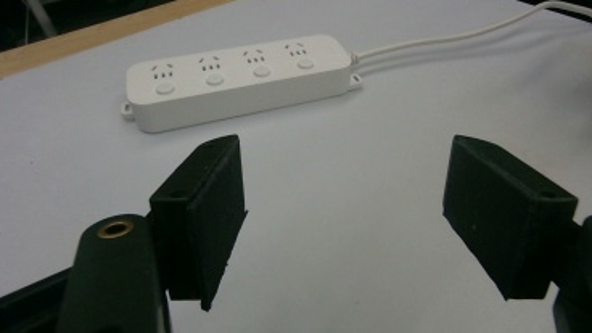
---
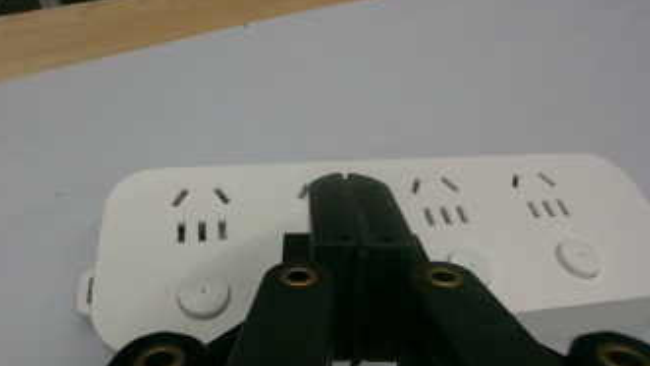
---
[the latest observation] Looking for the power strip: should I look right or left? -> Right.
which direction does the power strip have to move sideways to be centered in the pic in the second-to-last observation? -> Right.
